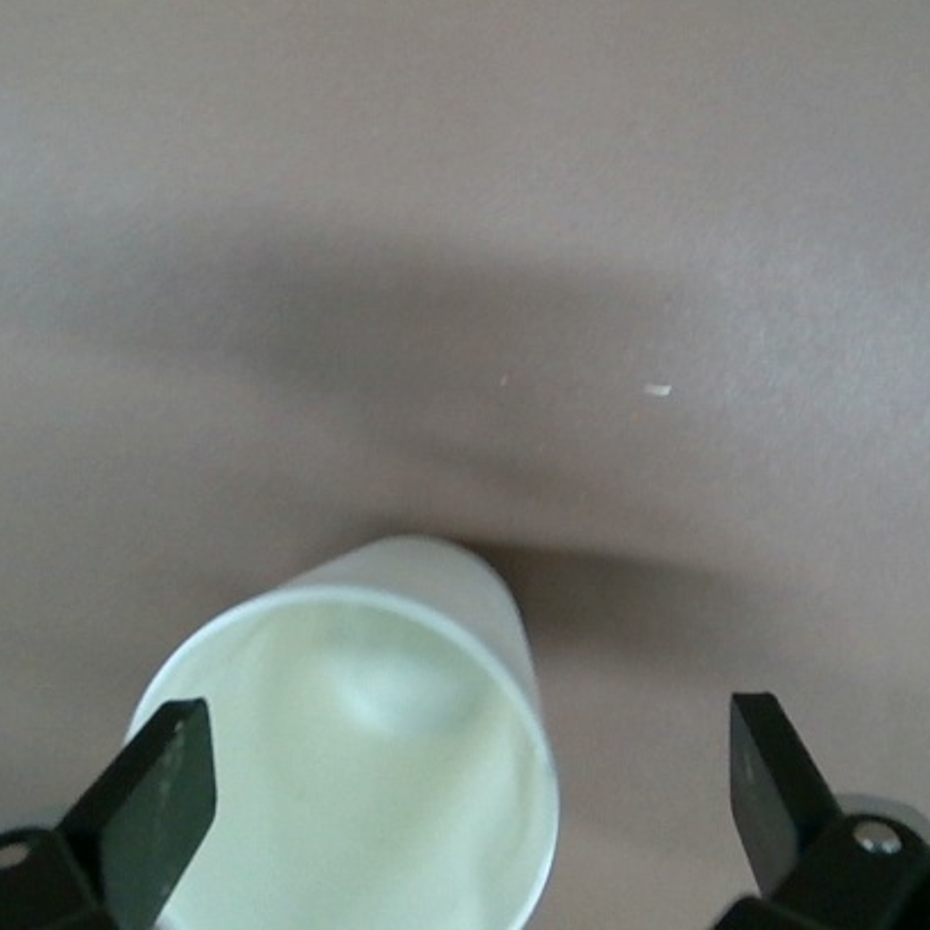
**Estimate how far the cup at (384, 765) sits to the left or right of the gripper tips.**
left 2.5 centimetres

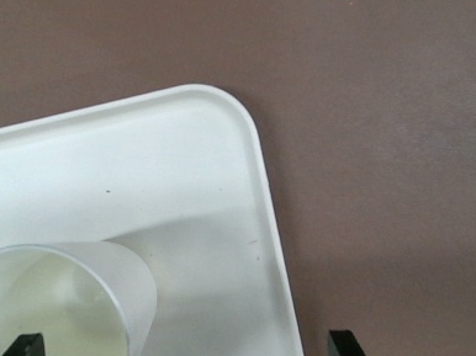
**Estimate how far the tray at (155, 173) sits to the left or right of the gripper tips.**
left 2.1 centimetres

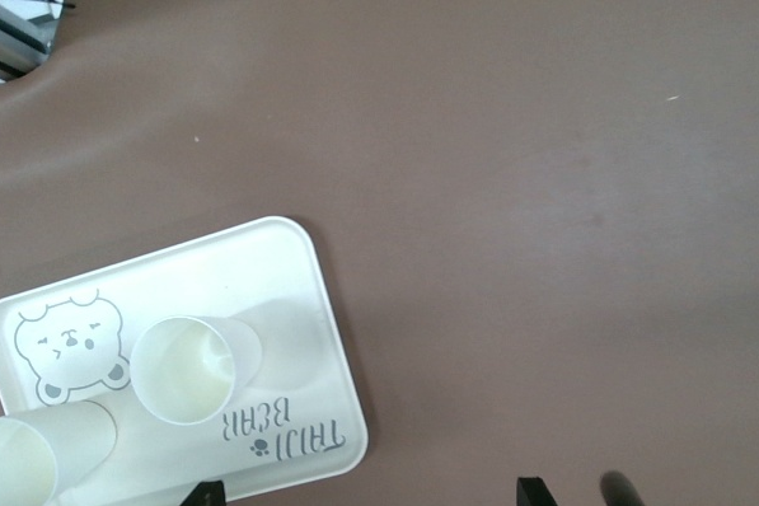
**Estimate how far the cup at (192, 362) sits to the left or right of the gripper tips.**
left 16.1 centimetres

